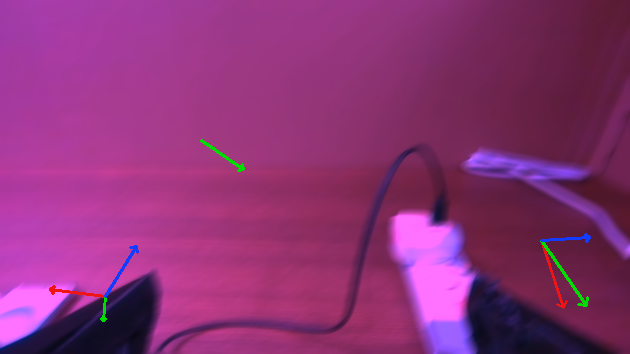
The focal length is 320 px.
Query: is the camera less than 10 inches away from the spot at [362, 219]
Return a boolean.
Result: False
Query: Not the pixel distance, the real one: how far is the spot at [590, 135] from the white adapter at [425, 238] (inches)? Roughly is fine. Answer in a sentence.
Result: They're about 20 inches apart.
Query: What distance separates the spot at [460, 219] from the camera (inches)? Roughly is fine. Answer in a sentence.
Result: I'd estimate 18 inches.
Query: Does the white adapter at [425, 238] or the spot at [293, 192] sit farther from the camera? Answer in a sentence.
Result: The spot at [293, 192] lies farther out.
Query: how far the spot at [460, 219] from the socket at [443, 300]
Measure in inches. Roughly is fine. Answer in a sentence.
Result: I'd say 8 inches.
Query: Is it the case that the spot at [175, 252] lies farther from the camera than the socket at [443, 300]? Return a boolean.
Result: True
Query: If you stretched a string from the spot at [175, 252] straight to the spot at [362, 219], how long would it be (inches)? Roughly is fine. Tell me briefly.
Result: Around 10 inches, point to point.
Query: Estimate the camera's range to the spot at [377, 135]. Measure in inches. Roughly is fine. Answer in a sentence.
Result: I'd say 24 inches.
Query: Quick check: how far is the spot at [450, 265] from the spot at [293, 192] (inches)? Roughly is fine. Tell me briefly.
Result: 11 inches
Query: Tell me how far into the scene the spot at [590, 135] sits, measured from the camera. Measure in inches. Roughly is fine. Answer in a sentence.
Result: The spot at [590, 135] sits about 24 inches away.
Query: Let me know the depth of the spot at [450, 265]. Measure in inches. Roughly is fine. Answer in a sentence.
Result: It's about 13 inches away.
